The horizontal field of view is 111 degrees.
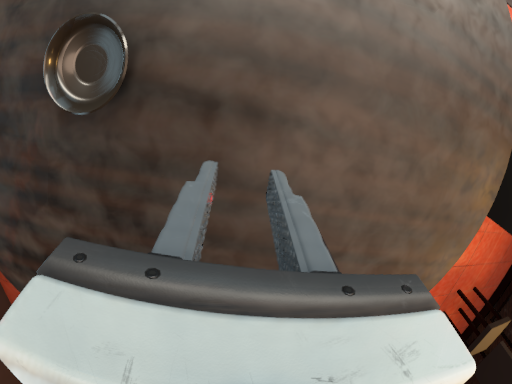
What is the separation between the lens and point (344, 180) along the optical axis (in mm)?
288

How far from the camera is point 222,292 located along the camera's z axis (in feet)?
0.221

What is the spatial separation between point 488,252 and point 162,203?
238.2 cm

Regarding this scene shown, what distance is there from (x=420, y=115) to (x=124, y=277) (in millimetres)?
322

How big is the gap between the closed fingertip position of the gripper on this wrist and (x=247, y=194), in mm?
79

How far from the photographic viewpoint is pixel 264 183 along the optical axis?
0.925 ft

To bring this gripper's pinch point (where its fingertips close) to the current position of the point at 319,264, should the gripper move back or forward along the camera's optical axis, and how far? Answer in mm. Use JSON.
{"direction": "back", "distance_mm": 105}

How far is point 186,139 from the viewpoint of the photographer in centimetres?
25.6

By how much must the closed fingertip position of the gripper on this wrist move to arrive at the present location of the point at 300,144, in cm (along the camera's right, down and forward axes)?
(5.6, -3.9, 5.9)

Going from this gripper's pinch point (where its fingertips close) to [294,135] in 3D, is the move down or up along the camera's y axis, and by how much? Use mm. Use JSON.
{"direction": "up", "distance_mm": 48}

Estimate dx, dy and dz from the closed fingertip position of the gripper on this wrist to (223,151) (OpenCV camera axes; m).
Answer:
(-0.022, -0.031, 0.056)

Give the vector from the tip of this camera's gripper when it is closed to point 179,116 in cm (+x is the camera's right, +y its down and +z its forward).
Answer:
(-6.4, -6.5, 3.8)

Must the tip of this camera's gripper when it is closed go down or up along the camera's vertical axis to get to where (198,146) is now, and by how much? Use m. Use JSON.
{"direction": "up", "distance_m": 0.036}

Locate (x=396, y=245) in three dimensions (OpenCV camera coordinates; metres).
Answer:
(0.201, 0.076, 0.337)

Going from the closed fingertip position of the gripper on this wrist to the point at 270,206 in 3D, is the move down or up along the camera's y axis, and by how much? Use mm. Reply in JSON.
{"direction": "down", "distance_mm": 19}

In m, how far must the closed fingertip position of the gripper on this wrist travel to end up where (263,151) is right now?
0.070

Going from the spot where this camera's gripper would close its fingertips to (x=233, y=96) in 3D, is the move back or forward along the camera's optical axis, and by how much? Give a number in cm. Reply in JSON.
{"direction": "forward", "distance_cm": 3.4}

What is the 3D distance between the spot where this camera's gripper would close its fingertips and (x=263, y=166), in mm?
71

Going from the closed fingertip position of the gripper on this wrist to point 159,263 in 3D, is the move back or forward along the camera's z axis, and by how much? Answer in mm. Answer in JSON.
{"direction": "back", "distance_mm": 135}

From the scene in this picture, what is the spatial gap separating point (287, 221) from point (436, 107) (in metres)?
0.264
